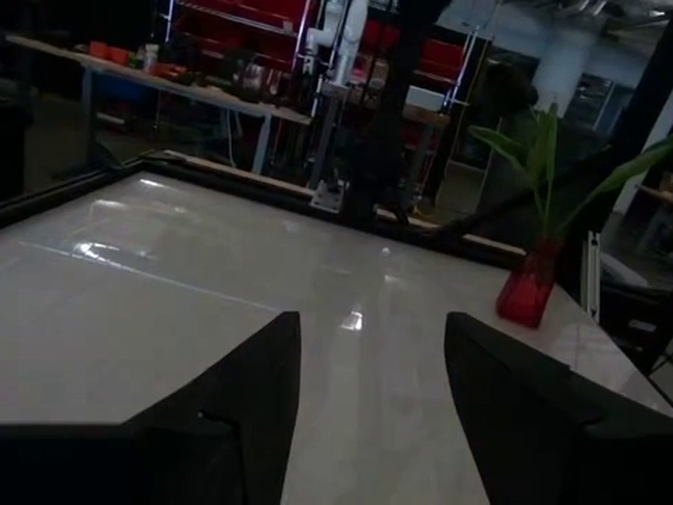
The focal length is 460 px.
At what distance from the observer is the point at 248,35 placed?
3733 mm

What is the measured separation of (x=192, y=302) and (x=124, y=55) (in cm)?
298.5

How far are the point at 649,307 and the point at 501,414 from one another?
86.1cm

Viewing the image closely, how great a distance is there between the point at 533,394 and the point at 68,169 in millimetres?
3513

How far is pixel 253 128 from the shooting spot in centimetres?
350.5

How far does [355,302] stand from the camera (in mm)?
521

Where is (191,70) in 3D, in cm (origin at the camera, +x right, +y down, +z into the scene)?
(-98.6, -123.3, 307.7)

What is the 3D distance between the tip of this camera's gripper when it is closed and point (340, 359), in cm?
30.8

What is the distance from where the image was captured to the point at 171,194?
0.69 metres

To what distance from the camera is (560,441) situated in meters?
0.06

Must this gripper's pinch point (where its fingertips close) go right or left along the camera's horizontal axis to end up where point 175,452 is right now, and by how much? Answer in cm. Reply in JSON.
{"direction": "left", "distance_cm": 2.4}

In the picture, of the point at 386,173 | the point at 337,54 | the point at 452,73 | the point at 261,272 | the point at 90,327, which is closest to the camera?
the point at 90,327

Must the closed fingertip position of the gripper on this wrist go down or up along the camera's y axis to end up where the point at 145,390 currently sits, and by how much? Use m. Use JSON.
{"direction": "down", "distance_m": 0.076}

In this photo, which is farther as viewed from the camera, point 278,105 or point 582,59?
point 582,59

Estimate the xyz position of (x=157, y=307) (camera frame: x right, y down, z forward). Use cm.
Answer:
(-16.2, 5.0, 40.9)

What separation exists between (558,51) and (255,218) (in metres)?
4.96

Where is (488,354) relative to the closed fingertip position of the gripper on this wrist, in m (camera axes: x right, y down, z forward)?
(0.018, -0.002, -0.028)

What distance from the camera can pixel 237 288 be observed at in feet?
1.57

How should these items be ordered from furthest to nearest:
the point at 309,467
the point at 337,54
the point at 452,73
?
the point at 452,73
the point at 337,54
the point at 309,467

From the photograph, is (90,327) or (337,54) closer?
(90,327)

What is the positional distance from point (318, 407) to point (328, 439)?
32 mm

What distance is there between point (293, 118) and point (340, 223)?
86.14 inches

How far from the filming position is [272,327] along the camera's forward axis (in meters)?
0.10

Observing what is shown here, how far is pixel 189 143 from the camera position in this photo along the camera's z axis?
143.91 inches

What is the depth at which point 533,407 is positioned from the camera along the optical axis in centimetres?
6.7

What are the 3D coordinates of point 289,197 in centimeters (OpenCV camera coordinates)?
(-8.1, -9.5, 78.4)

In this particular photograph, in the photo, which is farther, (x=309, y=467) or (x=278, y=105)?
(x=278, y=105)
